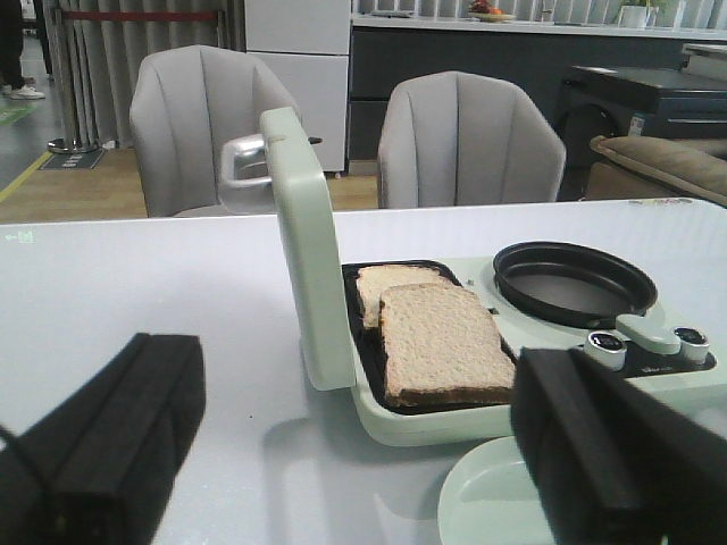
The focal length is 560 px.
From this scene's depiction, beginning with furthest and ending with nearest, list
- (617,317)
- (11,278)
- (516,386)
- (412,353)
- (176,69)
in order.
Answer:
(176,69)
(11,278)
(617,317)
(412,353)
(516,386)

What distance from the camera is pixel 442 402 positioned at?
0.425m

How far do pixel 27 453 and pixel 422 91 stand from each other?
1.411 meters

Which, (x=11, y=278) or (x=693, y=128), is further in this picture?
(x=693, y=128)

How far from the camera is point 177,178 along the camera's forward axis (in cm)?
162.7

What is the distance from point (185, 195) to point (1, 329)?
1113mm

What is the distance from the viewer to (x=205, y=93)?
1656 mm

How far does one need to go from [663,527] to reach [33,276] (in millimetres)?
769

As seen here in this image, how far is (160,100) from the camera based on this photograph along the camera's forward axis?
61.18 inches

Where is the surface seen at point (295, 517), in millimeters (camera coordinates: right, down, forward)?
(-49, 194, 403)

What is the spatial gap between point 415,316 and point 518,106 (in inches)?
42.47

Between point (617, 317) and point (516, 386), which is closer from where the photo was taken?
point (516, 386)

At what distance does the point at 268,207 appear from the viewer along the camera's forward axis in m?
0.371

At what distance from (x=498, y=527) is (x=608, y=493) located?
14.41 inches

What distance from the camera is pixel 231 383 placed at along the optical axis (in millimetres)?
529

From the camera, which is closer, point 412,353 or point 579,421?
point 579,421

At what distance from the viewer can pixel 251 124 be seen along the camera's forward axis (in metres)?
1.687

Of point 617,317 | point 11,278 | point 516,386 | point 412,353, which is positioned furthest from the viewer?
point 11,278

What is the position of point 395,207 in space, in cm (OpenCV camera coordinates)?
(7.7, -9.9, 137.1)

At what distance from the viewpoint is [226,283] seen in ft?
2.321

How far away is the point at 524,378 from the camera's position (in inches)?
4.07

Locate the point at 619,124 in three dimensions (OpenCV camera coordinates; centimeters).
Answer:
(101.0, -48.7, 222.3)

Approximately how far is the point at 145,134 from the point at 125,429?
156.1 cm
